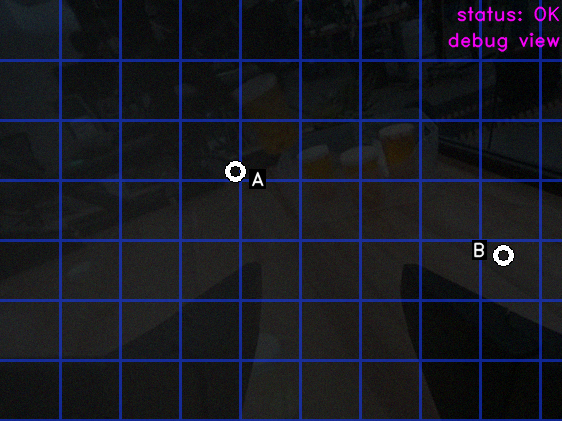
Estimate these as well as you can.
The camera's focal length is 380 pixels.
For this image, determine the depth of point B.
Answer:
33.1cm
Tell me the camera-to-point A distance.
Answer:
74.8cm
